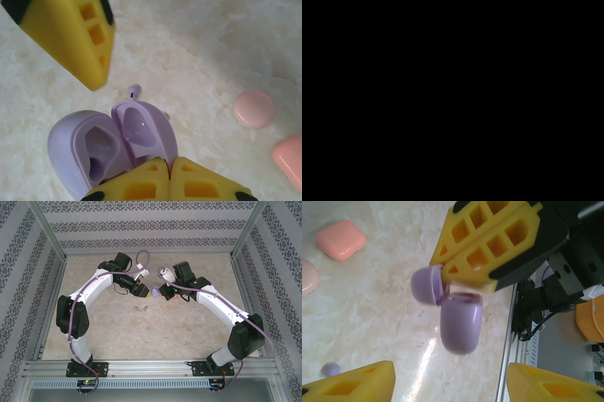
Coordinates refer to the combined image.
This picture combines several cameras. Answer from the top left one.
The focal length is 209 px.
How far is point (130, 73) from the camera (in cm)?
31.9
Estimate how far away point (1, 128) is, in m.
0.329
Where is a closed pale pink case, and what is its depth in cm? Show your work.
Pixel: (255, 108)
Edges: (233, 108), (274, 108)
Size in the image = 274 - 233 = 41 px
Physical size ≈ 4.8 cm
Distance from the camera = focal length × physical size / size in the image = 209 × 4.8 / 41 = 24.5 cm
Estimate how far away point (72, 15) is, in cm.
9.6
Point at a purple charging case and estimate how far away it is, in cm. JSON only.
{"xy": [114, 144], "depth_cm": 10.1}
